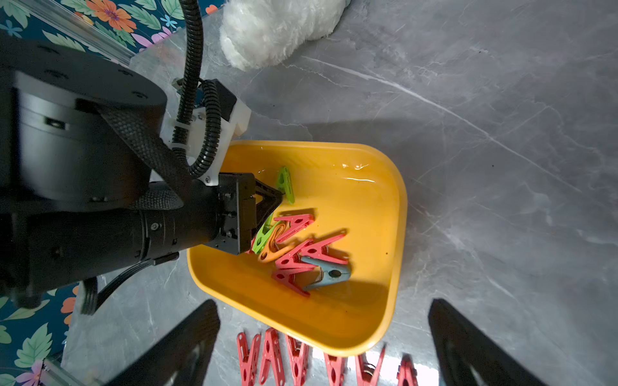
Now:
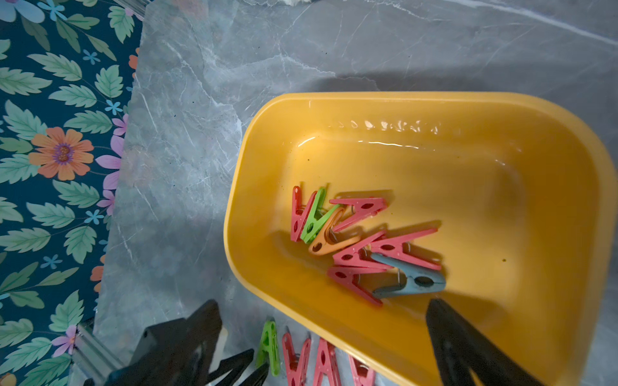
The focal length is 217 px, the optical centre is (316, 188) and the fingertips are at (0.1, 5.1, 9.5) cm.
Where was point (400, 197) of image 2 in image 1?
[322, 213]
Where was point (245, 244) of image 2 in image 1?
[208, 261]
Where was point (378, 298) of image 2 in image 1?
[306, 291]
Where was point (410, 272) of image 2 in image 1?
[326, 268]
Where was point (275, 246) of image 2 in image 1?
[233, 260]
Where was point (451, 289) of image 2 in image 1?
[356, 278]
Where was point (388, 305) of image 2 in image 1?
[313, 295]
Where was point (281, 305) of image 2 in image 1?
[239, 305]
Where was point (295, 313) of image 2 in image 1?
[250, 310]
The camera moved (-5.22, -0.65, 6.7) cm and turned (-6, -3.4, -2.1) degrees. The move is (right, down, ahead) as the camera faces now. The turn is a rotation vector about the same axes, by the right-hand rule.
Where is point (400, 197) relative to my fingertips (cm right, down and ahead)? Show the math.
In image 1: (322, 213)
Lens distortion: small
With the camera's turn undone = (322, 213) rotated by (6, 3.4, 2.1) degrees = (334, 191)
Parallax in x = 334 - 400 = -66 px
Pixels from centre = 334 - 316 = 18 px
Depth = (focal length * move right - pixels from centre * move ahead) / parallax = (217 * (-5.22) - 18 * 6.7) / (-66) = (-1132.74 - 120.6) / (-66) = -1253.34 / (-66) = 19.0 cm
Right of the camera = (x - centre x) * depth / focal length = (400 - 316) * 19.0 / 217 = 7.4 cm
Down from the camera = (y - centre y) * depth / focal length = (197 - 188) * 19.0 / 217 = 0.8 cm
Offset = (right, down, depth) - fingertips = (7.4, 0.8, 19.0) - (0.1, 5.1, 9.5) = (7.3, -4.3, 9.5) cm
Would the fingertips close on that exact spot? no
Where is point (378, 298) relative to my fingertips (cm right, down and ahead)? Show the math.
In image 1: (306, 291)
Lens distortion: small
With the camera's turn undone = (306, 291) rotated by (6, 3.4, 2.1) degrees = (316, 264)
Parallax in x = 316 - 378 = -62 px
Pixels from centre = 316 - 316 = 0 px
Depth = (focal length * move right - pixels from centre * move ahead) / parallax = (217 * (-5.22) - 0 * 6.7) / (-62) = (-1132.74 - 0) / (-62) = -1132.74 / (-62) = 18.3 cm
Right of the camera: about 5.2 cm
Down from the camera: about 8.6 cm
Offset = (right, down, depth) - fingertips = (5.2, 8.6, 18.3) - (0.1, 5.1, 9.5) = (5.1, 3.5, 8.8) cm
Would the fingertips close on that exact spot? no
